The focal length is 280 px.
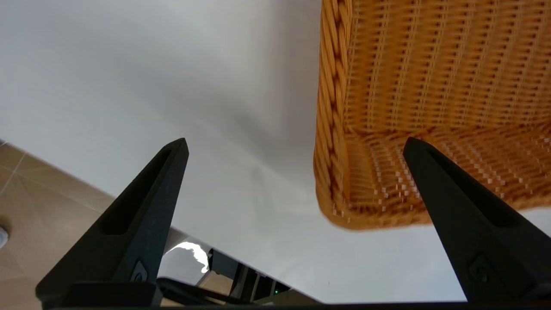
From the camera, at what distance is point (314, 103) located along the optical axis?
236 mm

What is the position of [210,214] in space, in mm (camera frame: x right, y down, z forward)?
(-64, 51, 256)

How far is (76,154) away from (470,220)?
25.1cm

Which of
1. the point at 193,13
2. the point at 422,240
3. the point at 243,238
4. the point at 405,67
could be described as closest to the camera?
the point at 193,13

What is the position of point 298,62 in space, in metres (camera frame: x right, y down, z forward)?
(0.015, -0.077, 0.220)

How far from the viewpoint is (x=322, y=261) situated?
307 millimetres

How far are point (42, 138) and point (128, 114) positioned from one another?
6.4 centimetres

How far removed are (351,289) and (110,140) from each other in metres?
0.30

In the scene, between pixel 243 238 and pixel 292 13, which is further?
pixel 243 238

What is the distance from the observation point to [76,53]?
0.19 meters

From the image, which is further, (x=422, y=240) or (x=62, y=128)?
(x=422, y=240)

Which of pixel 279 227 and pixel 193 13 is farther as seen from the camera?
pixel 279 227

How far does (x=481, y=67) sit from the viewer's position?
0.23 meters

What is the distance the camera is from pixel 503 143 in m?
0.25

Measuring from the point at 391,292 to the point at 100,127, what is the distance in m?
0.37

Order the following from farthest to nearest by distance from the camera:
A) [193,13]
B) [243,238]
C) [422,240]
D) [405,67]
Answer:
[422,240] > [243,238] > [405,67] > [193,13]

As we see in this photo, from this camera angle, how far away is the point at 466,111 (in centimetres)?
24.9

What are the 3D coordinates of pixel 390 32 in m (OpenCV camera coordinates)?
(0.086, -0.098, 0.215)

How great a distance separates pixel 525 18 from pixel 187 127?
28.7 cm

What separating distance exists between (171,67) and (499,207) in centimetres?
20.5

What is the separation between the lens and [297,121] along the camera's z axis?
0.784ft

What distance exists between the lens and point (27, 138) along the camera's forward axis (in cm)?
20.2

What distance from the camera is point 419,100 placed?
24.0cm
